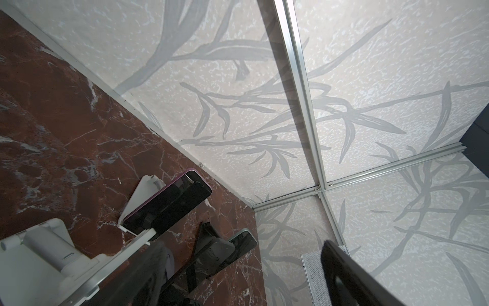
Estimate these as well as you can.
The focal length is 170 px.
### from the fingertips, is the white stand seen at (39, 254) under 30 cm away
Yes

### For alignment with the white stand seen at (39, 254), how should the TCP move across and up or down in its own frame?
21.5 cm to the left / 8.4 cm down

